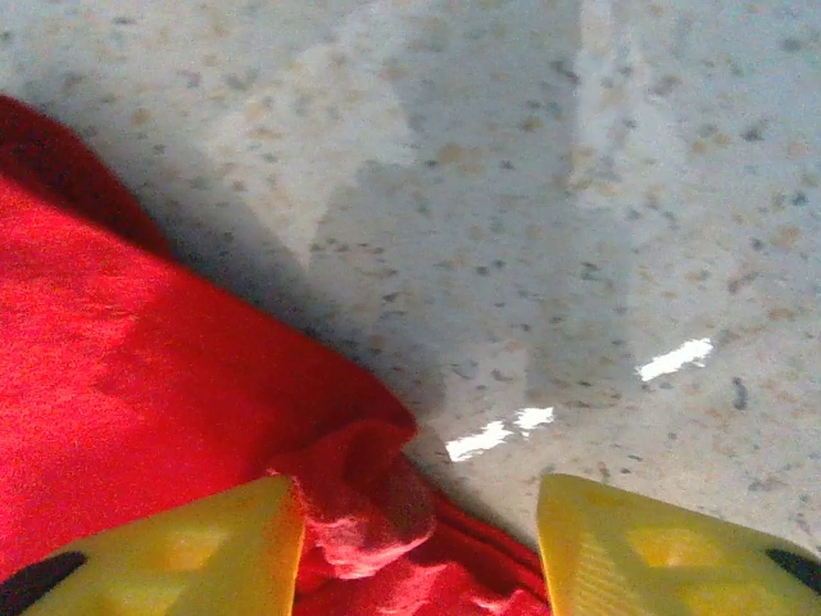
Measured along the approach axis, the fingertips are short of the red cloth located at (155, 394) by 26 mm.
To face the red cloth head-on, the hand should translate 60 mm to the left and 5 mm up.
